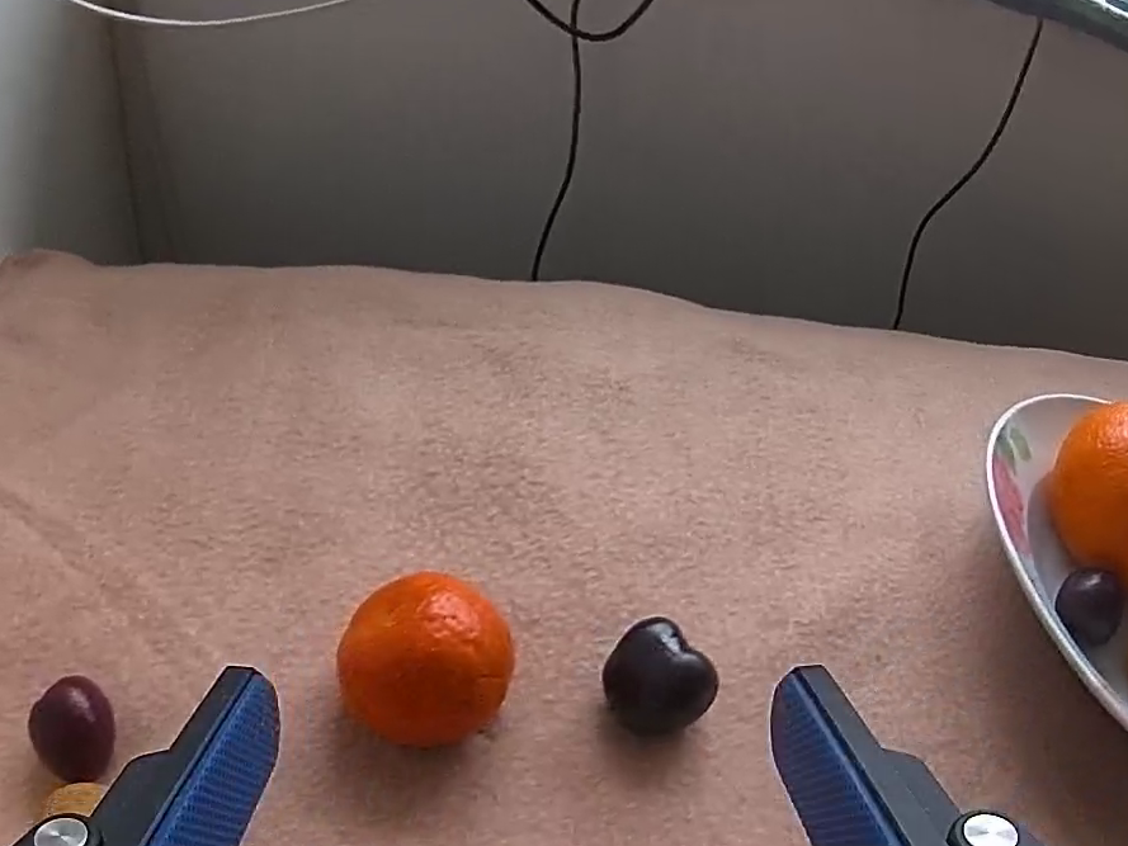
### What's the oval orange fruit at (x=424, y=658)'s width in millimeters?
approx. 38 mm

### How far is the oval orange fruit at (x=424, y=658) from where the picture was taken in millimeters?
approx. 158 mm

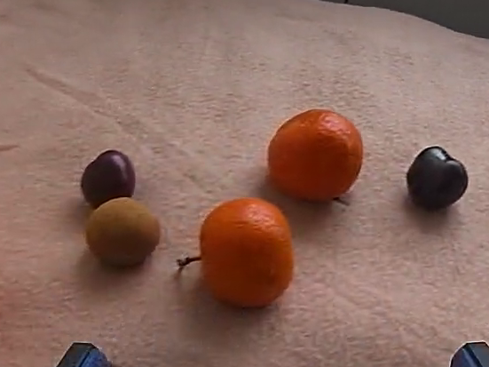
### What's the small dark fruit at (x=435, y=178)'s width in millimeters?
approx. 25 mm

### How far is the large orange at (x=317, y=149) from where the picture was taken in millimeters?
approx. 216 mm

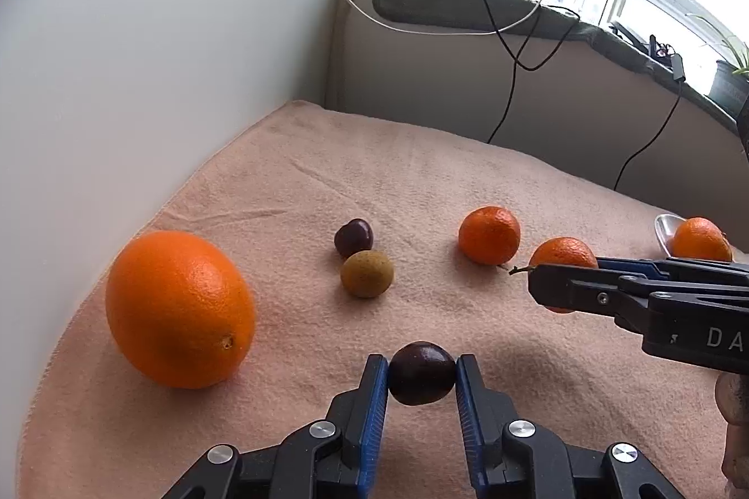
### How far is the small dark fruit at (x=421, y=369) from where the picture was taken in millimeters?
approx. 107 mm

